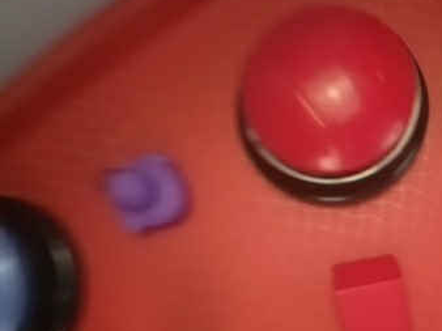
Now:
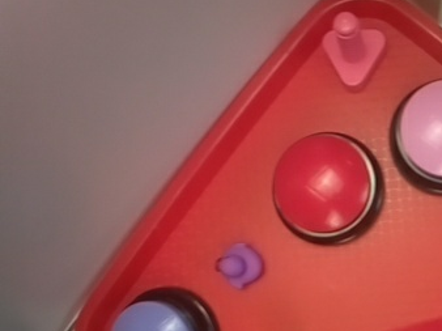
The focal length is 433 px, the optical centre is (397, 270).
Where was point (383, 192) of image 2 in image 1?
[421, 142]
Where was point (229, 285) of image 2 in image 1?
[121, 222]
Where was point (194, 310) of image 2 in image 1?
[42, 251]
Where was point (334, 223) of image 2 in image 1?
[327, 165]
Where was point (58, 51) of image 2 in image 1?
out of view
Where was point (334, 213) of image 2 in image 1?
[331, 150]
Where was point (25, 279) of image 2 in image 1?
out of view
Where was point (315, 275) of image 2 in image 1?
[272, 244]
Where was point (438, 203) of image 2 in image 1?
out of view
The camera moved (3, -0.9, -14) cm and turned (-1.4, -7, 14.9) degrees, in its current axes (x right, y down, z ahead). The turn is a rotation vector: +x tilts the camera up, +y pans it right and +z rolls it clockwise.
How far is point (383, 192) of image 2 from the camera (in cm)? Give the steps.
Match in image 1: (421, 142)
Lens distortion: small
With the camera's turn undone = (421, 142) rotated by (1.4, 7, -14.9) degrees = (439, 120)
Parallax in y = 120 - 192 = -72 px
Pixels from centre = 120 - 270 = -150 px
Depth = (focal length × move down - pixels from centre × move ahead) / parallax = (433 × (-0.9) - (-150) × (-14)) / (-72) = (-389.7 - 2100) / (-72) = -2489.7 / (-72) = 34.6 cm
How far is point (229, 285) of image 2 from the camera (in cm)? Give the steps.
Match in image 1: (121, 222)
Lens distortion: too large to triangulate
Depth by eye ≈ 35.9 cm
